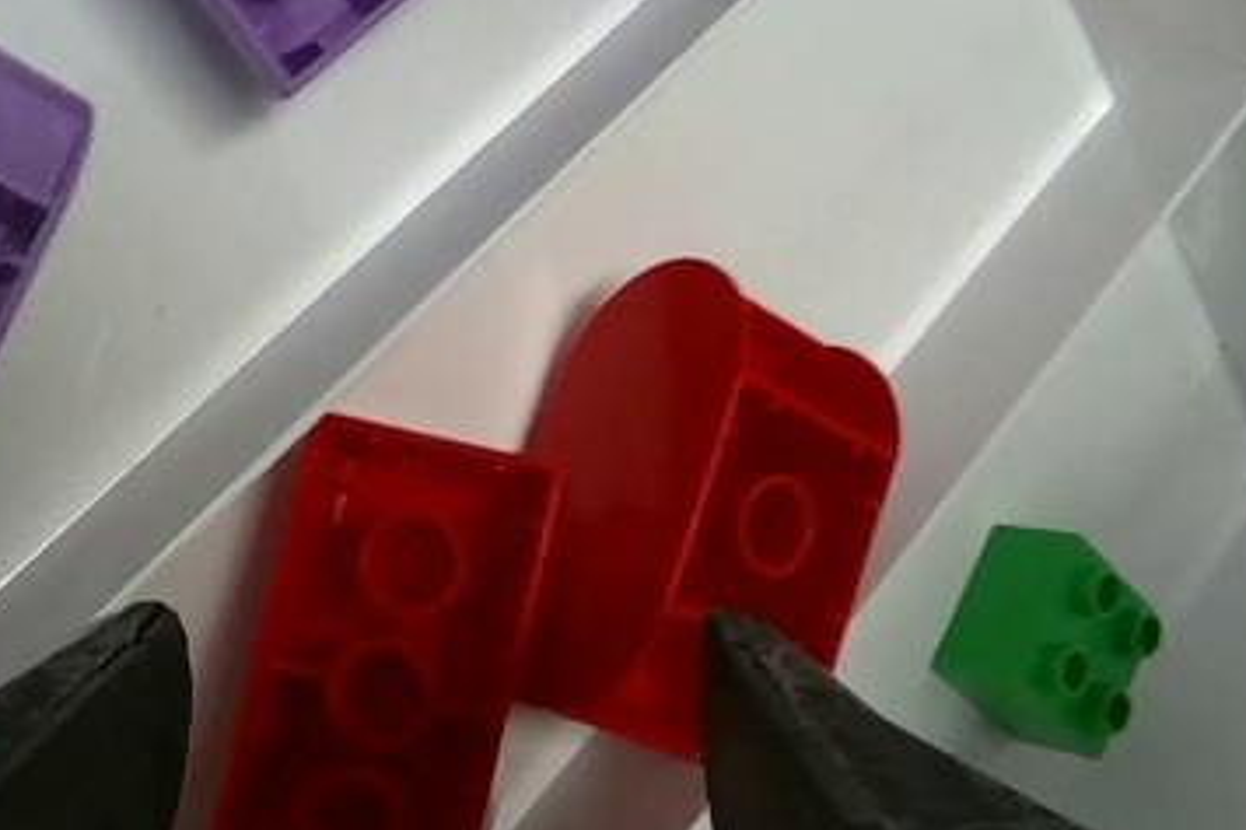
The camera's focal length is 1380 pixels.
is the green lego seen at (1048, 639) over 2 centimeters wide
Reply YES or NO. YES.
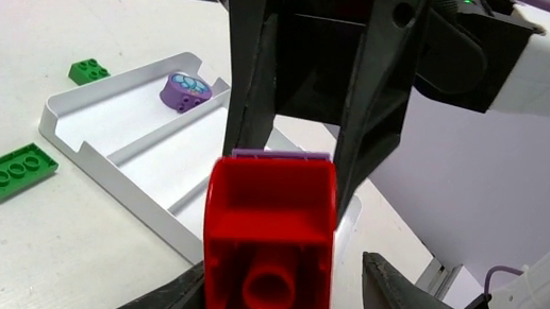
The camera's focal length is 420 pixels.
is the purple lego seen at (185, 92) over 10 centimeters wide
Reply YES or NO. NO.
